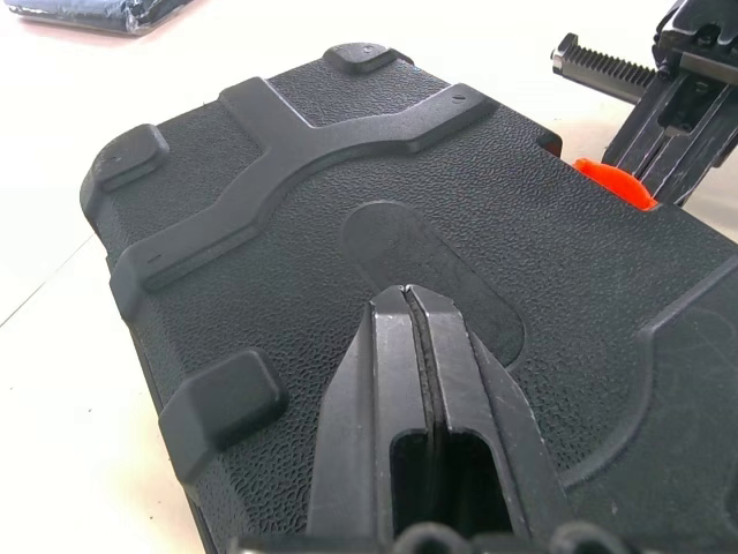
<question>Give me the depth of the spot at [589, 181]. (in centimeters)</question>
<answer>I'd say 13.8 cm.</answer>
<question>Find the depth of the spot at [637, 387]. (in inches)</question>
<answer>Its depth is about 3.9 in.</answer>
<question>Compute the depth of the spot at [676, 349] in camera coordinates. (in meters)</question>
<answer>Roughly 0.102 m from the viewpoint.</answer>
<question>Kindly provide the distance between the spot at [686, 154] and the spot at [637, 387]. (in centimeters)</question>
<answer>~8.9 cm</answer>
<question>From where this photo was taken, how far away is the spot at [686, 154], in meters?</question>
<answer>Close to 0.144 m.</answer>
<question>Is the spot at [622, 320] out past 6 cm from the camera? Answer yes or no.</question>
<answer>Yes</answer>
